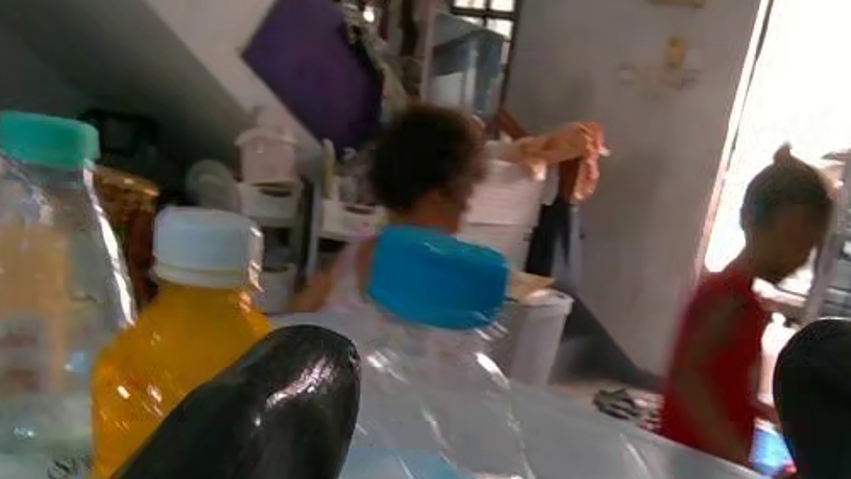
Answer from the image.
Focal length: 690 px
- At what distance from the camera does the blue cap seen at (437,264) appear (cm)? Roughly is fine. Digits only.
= 14
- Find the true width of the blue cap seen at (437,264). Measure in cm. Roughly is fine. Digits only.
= 2
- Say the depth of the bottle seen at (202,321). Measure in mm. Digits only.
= 190
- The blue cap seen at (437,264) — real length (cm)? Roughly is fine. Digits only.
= 3
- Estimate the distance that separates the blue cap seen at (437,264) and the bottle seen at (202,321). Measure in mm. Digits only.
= 86
